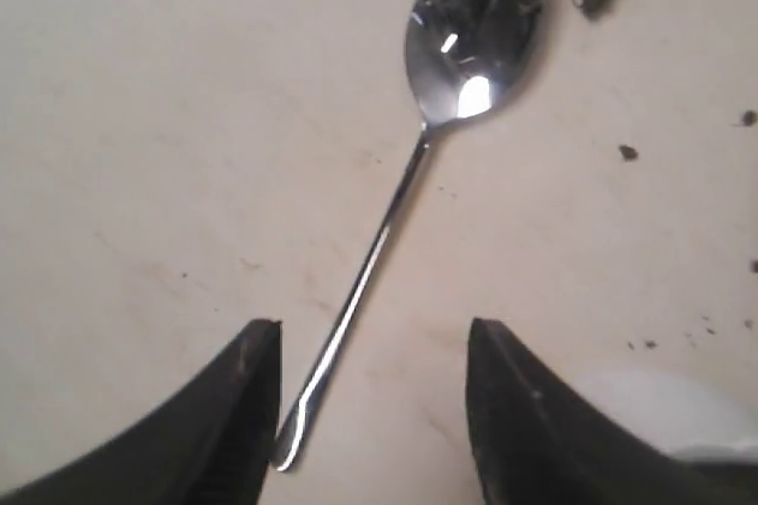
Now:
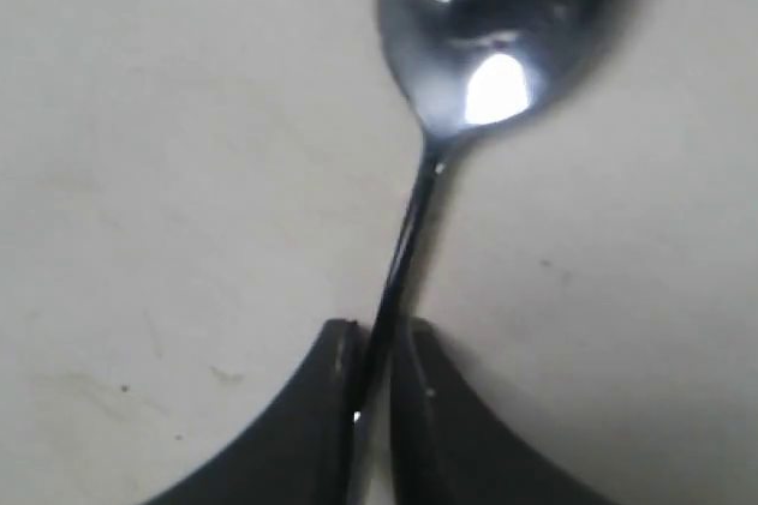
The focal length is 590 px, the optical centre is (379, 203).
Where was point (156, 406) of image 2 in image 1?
[203, 287]
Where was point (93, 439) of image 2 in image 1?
[159, 312]
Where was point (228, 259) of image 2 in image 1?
[256, 189]
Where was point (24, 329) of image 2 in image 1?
[125, 236]
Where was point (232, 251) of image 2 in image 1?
[259, 184]
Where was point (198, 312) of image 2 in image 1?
[236, 223]
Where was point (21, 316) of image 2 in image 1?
[125, 227]
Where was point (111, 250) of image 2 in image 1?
[187, 184]
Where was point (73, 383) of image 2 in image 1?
[152, 272]
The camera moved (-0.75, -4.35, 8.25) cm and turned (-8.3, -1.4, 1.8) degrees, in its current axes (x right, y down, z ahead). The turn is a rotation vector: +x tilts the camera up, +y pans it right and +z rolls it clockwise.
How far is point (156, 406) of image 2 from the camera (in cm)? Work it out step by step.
Match in image 1: (203, 287)
Lens distortion: small
Corrected for the turn = (203, 287) rotated by (8.3, 1.4, -1.8) degrees = (222, 206)
Disparity in y = 206 - 406 = -200 px
Pixels from centre = 206 - 203 = 3 px
Depth = (focal length * move down - pixels from centre * move ahead) / disparity = (590 * (-4.35) - 3 * 8.25) / (-200) = (-2566.5 - 24.75) / (-200) = -2591.25 / (-200) = 13.0 cm
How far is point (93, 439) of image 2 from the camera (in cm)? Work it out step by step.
Match in image 1: (159, 312)
Lens distortion: small
Corrected for the turn = (159, 312) rotated by (8.3, 1.4, -1.8) degrees = (181, 231)
Disparity in y = 231 - 439 = -208 px
Pixels from centre = 231 - 203 = 28 px
Depth = (focal length * move down - pixels from centre * move ahead) / disparity = (590 * (-4.35) - 28 * 8.25) / (-208) = (-2566.5 - 231) / (-208) = -2797.5 / (-208) = 13.4 cm
